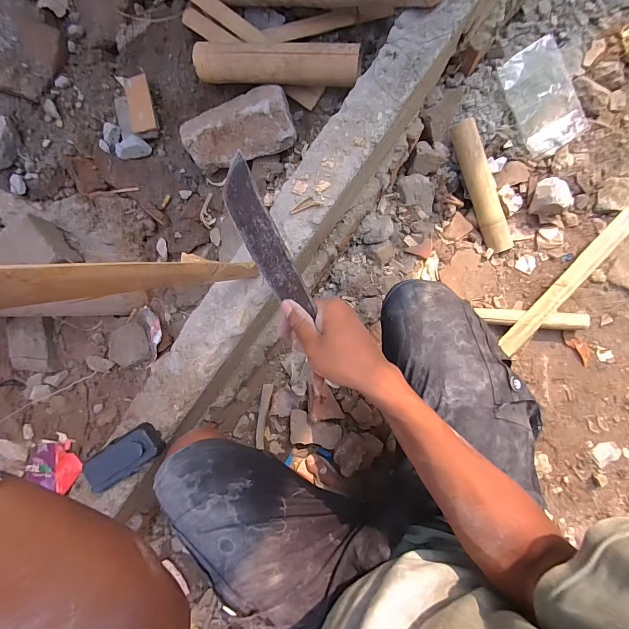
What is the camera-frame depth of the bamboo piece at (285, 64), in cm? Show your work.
Opposite edges: (192, 61), (359, 65)
Physical span parallel to the image plane ≈ 27.1 cm
Span in pixels = √((359 - 192)² + (65 - 61)²) = 167 px
Focal length ≈ 340 px
Depth = focal length × physical span / span in pixels = 340 × 27.1 / 167 = 55.2 cm
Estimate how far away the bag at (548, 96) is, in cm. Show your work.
Opposite edges: (522, 49), (562, 147)
Physical span parallel to the image plane ≈ 22.5 cm
Span in pixels = √((562 - 522)² + (147 - 49)²) = 106 px
Depth = focal length × physical span / span in pixels = 340 × 22.5 / 106 = 72.2 cm
